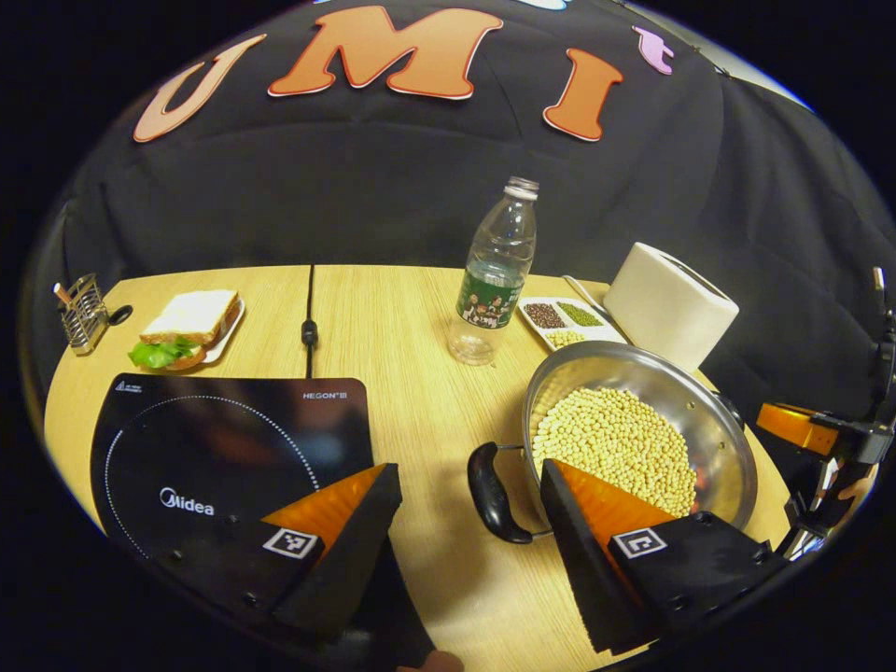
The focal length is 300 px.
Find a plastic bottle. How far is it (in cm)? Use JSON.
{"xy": [495, 280], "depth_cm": 28.5}
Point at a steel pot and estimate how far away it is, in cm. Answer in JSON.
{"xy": [712, 425], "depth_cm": 25.4}
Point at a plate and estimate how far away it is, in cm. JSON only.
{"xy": [232, 327], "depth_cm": 28.6}
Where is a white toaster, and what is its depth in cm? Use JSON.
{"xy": [670, 303], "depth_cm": 36.8}
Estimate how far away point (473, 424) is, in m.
0.285
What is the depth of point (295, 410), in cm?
19.6
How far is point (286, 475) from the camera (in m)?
0.151
